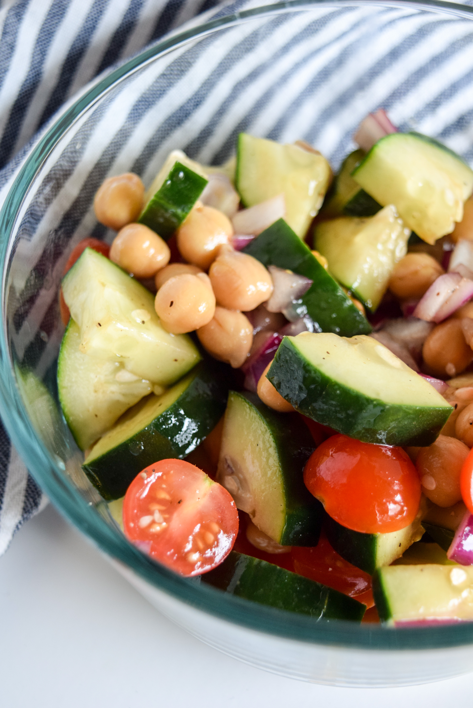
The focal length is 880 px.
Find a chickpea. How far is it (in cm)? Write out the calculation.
Location: (203, 235)
Opposite edges: (188, 261), (217, 209)
Apparent size = sqrt((217 - 188)**2 + (261 - 209)**2) = 60 px
True size ~ 1.4 cm
Distance from the camera = focal length * true size / apparent size = 880 * 1.4 / 60 = 20.5 cm
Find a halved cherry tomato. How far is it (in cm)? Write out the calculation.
Location: (364, 484)
Opposite edges: (309, 459), (417, 508)
Apparent size = sqrt((417 - 309)**2 + (508 - 459)**2) = 119 px
True size ~ 2.3 cm
Distance from the camera = focal length * true size / apparent size = 880 * 2.3 / 119 = 17.0 cm
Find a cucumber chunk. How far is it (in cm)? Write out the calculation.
Location: (357, 389)
Opposite edges: (275, 356), (444, 424)
Apparent size = sqrt((444 - 275)**2 + (424 - 356)**2) = 182 px
True size ~ 3.5 cm
Distance from the camera = focal length * true size / apparent size = 880 * 3.5 / 182 = 16.9 cm
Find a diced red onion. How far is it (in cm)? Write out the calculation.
Location: (259, 357)
Opposite edges: (245, 388), (272, 332)
Apparent size = sqrt((272 - 245)**2 + (388 - 332)**2) = 62 px
True size ~ 1.4 cm
Distance from the camera = focal length * true size / apparent size = 880 * 1.4 / 62 = 19.9 cm
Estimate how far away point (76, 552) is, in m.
0.20
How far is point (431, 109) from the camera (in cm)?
27.2
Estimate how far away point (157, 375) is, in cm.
19.4
